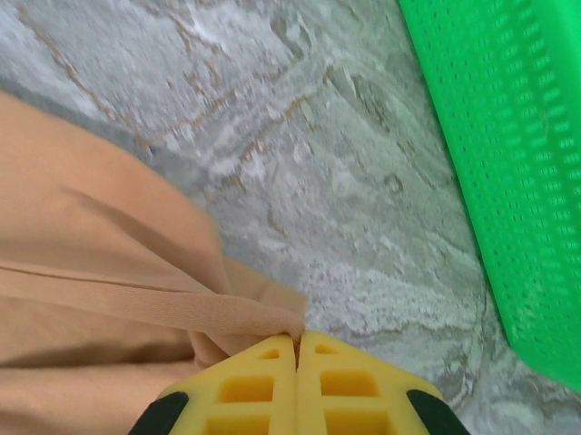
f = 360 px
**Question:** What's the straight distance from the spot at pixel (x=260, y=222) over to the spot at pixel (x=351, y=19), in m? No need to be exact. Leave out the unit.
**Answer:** 0.14

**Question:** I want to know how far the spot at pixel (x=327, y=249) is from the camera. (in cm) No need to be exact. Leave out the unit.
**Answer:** 19

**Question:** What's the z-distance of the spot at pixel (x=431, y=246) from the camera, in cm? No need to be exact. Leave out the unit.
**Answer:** 22

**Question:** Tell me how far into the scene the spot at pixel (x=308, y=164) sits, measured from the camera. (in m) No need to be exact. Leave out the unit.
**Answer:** 0.19

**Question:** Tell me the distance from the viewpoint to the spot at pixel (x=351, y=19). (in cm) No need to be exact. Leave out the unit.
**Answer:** 21

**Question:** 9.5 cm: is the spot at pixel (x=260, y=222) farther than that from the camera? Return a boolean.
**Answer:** true

